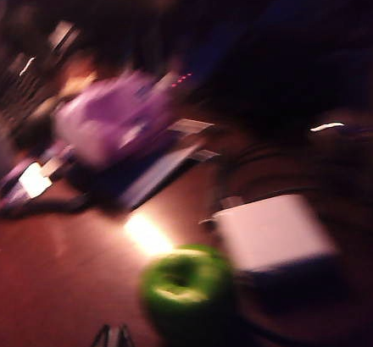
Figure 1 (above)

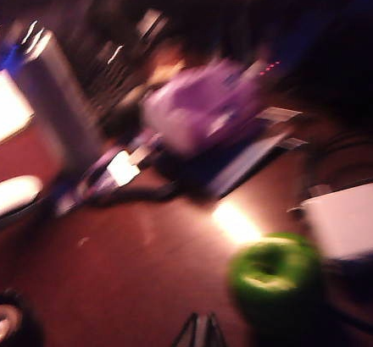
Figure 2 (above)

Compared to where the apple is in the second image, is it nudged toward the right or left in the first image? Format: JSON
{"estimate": "left"}
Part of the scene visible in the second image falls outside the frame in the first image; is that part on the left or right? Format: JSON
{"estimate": "left"}
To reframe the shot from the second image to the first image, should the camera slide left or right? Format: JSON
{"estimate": "right"}
